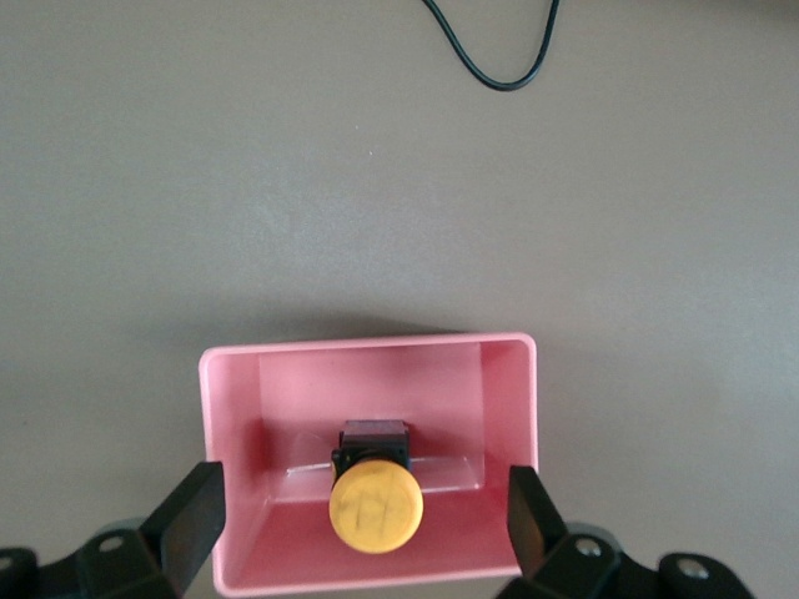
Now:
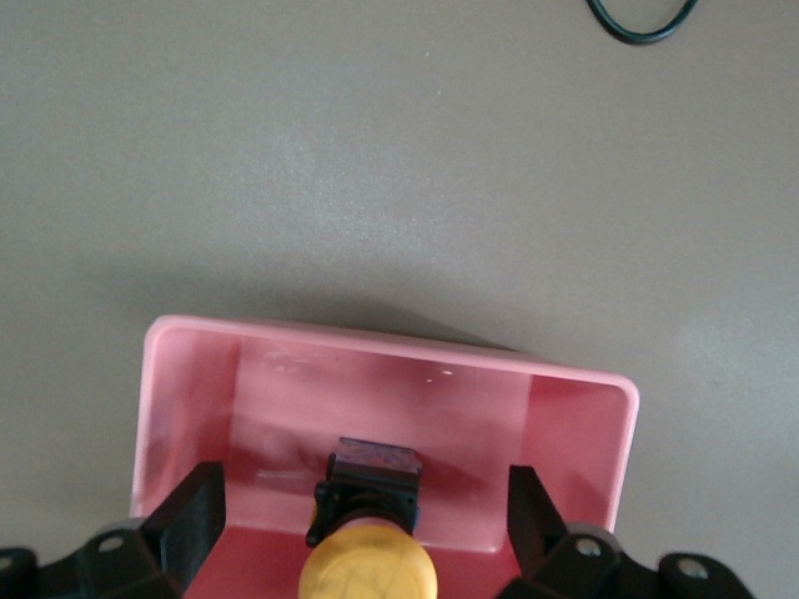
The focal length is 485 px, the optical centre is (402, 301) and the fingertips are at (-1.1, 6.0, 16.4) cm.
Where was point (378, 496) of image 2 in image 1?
[376, 450]
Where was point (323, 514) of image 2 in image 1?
[340, 470]
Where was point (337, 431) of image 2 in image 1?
[343, 416]
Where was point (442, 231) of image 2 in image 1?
[393, 254]
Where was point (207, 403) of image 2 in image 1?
[244, 408]
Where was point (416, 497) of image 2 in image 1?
[405, 448]
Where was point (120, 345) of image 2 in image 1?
[170, 382]
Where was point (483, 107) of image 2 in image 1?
[405, 158]
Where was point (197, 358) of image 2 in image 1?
[233, 375]
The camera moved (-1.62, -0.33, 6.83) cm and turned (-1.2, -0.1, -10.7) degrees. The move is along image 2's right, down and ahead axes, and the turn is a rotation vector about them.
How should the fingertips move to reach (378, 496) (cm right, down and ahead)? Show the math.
Same point in image 1: (376, 450)
Lens distortion: small
Without the rotation = (376, 450) rotated by (1.2, 0.1, 10.7) degrees = (351, 432)
Parallax in y = 432 - 496 = -64 px
Pixels from centre = 432 - 301 = 131 px
Depth = (focal length · move down - pixels from centre · move ahead) / parallax = (485 · (-0.33) - 131 · 6.83) / (-64) = (-160.05 - 894.73) / (-64) = -1054.78 / (-64) = 16.5 cm
Right of the camera = (x - centre x) · depth / focal length = (378 - 402) · 16.5 / 485 = -0.8 cm
Down from the camera = (y - centre y) · depth / focal length = (496 - 301) · 16.5 / 485 = 6.6 cm
From the fingertips = (right, down, depth) - fingertips = (-0.8, 6.6, 16.5) - (-1.1, 6.0, 16.4) = (0.3, 0.6, 0.1) cm
Between the fingers? yes
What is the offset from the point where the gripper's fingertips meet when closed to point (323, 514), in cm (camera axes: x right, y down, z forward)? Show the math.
Same point in image 1: (340, 470)
Lens distortion: small
Without the rotation = (340, 470) rotated by (1.2, 0.1, 10.7) degrees = (312, 444)
Parallax in y = 444 - 514 = -70 px
Pixels from centre = 444 - 301 = 143 px
Depth = (focal length · move down - pixels from centre · move ahead) / parallax = (485 · (-0.33) - 143 · 6.83) / (-70) = (-160.05 - 976.69) / (-70) = -1136.74 / (-70) = 16.2 cm
Right of the camera = (x - centre x) · depth / focal length = (323 - 402) · 16.2 / 485 = -2.6 cm
Down from the camera = (y - centre y) · depth / focal length = (514 - 301) · 16.2 / 485 = 7.1 cm
From the fingertips = (right, down, depth) - fingertips = (-2.6, 7.1, 16.2) - (-1.1, 6.0, 16.4) = (-1.5, 1.1, -0.2) cm
Between the fingers? maybe
